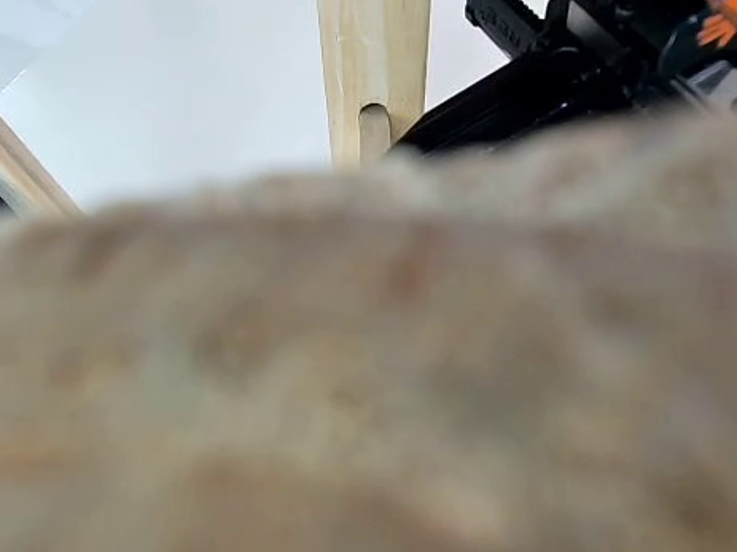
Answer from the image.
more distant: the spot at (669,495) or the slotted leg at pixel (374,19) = the slotted leg at pixel (374,19)
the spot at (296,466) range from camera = 6.0 centimeters
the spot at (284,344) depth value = 7.3 centimeters
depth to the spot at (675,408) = 6.9 centimeters
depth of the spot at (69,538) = 6.0 centimeters
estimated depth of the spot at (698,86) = 13.9 centimeters
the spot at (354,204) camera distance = 9.5 centimeters
